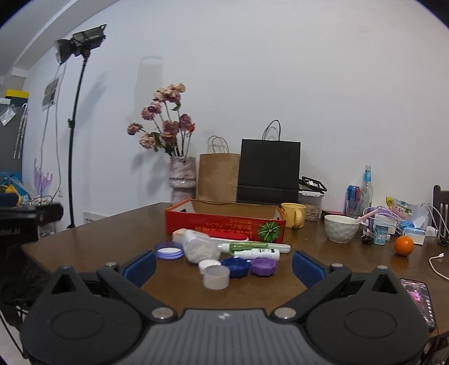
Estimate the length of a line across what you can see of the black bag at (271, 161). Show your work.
Real size ≈ 24.5 cm
Edges: (240, 160), (299, 163)
Size in the image = √((299 - 240)² + (163 - 160)²) = 59 px
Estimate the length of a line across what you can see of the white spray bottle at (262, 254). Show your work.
Real size ≈ 9.5 cm
Edges: (234, 253), (279, 255)
Size in the image = √((279 - 234)² + (255 - 253)²) = 45 px
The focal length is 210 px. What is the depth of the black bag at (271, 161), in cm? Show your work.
Distance = focal length · real size / size in the image = 210 · 24.5 / 59 = 87.2 cm
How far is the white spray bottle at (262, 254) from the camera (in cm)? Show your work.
Distance = focal length · real size / size in the image = 210 · 9.5 / 45 = 44.3 cm
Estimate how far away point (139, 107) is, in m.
1.075
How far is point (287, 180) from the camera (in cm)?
81.6
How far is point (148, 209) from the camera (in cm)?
87.6
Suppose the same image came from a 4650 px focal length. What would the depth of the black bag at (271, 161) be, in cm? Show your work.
Distance = focal length · real size / size in the image = 4650 · 24.5 / 59 = 1930.9 cm
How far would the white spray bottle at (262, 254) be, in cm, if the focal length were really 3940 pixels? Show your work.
Distance = focal length · real size / size in the image = 3940 · 9.5 / 45 = 831.8 cm
